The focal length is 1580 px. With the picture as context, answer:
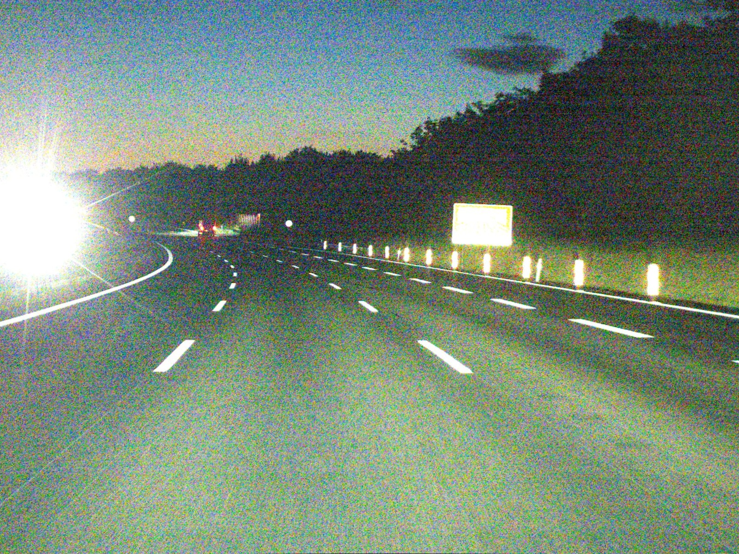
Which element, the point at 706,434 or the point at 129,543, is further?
the point at 706,434

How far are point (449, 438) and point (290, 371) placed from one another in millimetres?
6439

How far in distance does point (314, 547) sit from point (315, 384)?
31.2ft

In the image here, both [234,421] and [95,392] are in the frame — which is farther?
[95,392]

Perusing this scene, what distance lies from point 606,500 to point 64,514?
10.6 feet

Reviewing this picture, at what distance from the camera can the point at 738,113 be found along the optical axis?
194 ft

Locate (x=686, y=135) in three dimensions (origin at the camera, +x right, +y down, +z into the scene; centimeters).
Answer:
(1250, -555, 6235)

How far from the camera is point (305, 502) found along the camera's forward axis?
9.59 meters

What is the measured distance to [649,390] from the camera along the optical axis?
55.3 ft

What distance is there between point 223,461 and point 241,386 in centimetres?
615

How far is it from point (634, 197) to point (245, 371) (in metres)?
50.0

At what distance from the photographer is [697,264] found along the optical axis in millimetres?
56476

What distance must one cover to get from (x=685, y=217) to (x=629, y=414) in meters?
48.4

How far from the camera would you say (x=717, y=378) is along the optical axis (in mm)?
18381

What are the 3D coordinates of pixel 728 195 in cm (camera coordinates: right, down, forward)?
(1258, -281, 5537)

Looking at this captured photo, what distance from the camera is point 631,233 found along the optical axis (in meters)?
67.6

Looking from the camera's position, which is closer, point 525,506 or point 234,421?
point 525,506

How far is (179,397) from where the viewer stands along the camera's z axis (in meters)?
15.7

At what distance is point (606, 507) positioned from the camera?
9.37 meters

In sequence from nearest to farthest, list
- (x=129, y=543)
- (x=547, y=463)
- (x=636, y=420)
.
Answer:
1. (x=129, y=543)
2. (x=547, y=463)
3. (x=636, y=420)

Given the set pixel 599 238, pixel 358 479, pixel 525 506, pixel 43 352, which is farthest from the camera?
pixel 599 238

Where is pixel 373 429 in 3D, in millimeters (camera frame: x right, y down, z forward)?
(37, 1255, 13109)

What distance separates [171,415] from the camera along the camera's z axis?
14285 mm
